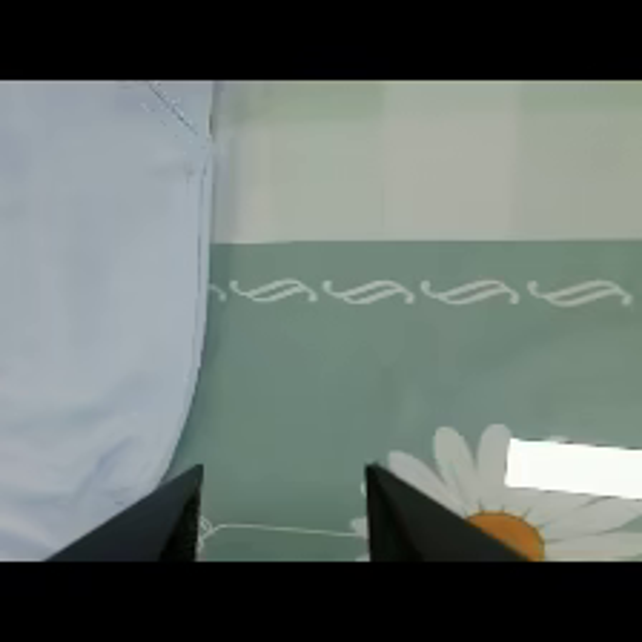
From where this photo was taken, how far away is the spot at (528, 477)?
Around 0.279 meters
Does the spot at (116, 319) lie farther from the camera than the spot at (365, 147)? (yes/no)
Yes
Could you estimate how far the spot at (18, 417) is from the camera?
Around 0.320 meters
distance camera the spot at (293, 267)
Around 0.254 meters
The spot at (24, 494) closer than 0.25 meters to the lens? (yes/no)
No
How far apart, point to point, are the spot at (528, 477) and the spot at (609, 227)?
Around 0.110 meters
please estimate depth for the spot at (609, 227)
Around 0.226 meters
